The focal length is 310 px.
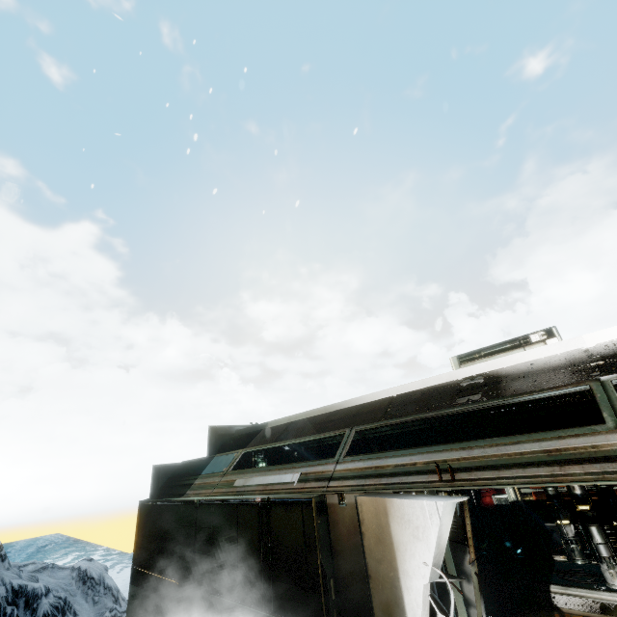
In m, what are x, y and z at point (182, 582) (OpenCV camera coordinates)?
(-2.59, 5.65, 6.36)

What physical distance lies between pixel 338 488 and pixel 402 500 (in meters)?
1.70

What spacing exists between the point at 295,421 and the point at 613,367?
717cm

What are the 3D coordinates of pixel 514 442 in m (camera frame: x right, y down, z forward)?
(2.31, 1.50, 3.46)

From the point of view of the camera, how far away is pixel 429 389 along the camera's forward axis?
254 inches

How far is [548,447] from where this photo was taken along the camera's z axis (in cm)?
318

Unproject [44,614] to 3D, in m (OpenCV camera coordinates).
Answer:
(-7.49, 8.70, 8.77)

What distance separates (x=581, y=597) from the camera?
22.0ft

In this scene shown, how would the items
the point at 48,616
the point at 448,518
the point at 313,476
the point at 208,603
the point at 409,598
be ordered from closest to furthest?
the point at 448,518 < the point at 409,598 < the point at 313,476 < the point at 208,603 < the point at 48,616

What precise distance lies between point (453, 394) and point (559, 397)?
10.4 feet

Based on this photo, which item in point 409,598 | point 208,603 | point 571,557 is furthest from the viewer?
point 571,557

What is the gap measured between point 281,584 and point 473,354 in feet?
23.6

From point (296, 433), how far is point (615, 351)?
6.69 meters

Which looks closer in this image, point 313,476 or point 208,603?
point 313,476

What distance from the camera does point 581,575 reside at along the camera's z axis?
7426 millimetres

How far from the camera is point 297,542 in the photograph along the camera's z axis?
4.50 meters

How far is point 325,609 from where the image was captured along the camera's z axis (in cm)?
397

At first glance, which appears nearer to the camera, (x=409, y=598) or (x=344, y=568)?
(x=409, y=598)

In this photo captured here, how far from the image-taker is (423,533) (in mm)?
2840

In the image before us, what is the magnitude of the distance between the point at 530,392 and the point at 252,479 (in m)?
5.24

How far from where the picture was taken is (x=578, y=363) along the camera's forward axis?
465 cm

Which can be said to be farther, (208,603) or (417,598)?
(208,603)

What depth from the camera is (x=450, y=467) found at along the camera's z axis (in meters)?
3.51
